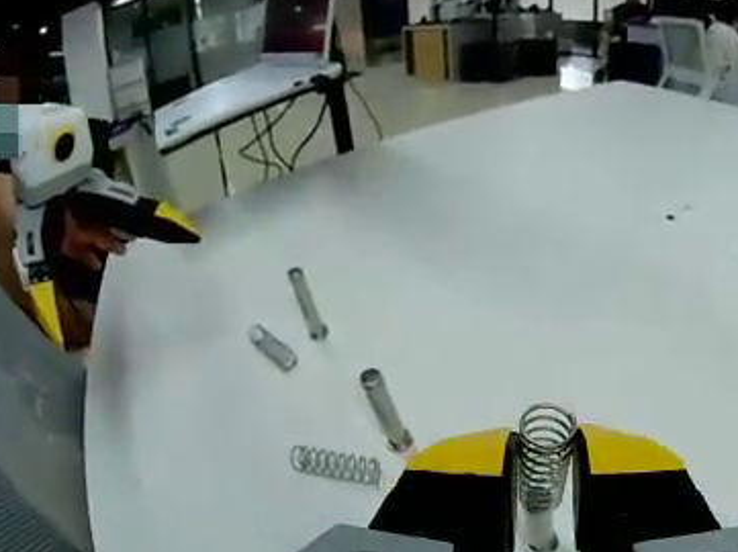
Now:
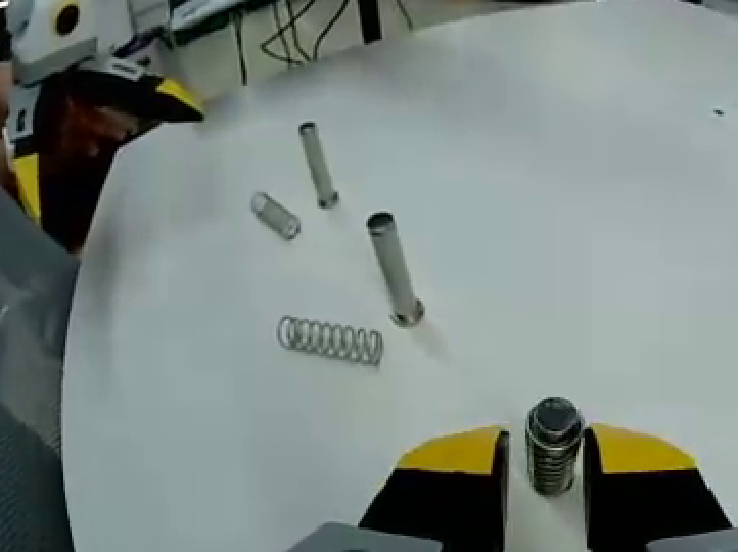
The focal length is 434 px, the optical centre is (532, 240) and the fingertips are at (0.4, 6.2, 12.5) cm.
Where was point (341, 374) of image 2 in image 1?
[347, 492]
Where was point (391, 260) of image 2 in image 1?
[381, 405]
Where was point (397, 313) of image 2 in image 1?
[390, 441]
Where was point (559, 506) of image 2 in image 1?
out of view
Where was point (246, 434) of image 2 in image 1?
[270, 541]
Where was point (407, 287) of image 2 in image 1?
[397, 421]
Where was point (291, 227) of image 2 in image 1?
[288, 360]
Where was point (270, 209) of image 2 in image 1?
[268, 343]
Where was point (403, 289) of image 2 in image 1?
[393, 423]
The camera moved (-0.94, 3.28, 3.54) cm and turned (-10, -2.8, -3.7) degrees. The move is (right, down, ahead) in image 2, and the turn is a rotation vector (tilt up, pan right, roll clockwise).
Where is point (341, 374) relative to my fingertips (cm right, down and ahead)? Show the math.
In image 1: (347, 492)
Lens distortion: too large to triangulate
Estimated depth ≈ 17.4 cm
Right of the camera ≈ -8.5 cm
Down from the camera ≈ 6.0 cm
Offset = (right, down, depth) − fingertips = (-8.5, 6.0, 17.4) − (0.4, 6.2, 12.5) = (-8.9, -0.2, 4.9) cm
Would the fingertips close on that exact spot? no
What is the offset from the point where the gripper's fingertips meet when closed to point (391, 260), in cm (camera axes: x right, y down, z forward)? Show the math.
In image 1: (381, 405)
Lens distortion: too large to triangulate
Estimated depth ≈ 17.2 cm
Right of the camera ≈ -5.8 cm
Down from the camera ≈ 0.8 cm
Offset = (right, down, depth) − fingertips = (-5.8, 0.8, 17.2) − (0.4, 6.2, 12.5) = (-6.2, -5.4, 4.7) cm
Would the fingertips close on that exact spot? no
